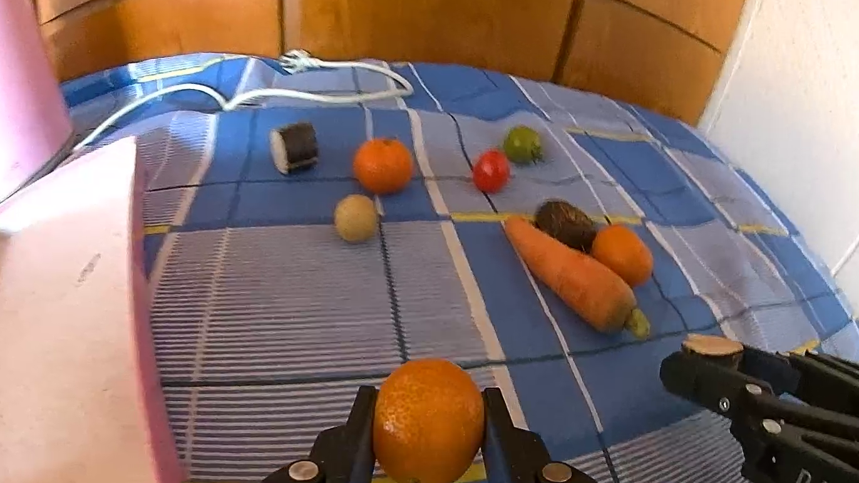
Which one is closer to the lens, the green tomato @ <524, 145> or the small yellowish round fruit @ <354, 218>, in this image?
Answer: small yellowish round fruit
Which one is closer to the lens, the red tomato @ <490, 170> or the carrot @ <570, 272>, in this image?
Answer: carrot
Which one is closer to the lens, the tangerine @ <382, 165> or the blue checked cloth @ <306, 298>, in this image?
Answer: blue checked cloth
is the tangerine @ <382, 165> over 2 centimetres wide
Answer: yes
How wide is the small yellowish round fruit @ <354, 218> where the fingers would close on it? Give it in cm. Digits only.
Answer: 2.4
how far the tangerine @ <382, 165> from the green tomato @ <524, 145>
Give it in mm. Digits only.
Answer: 124
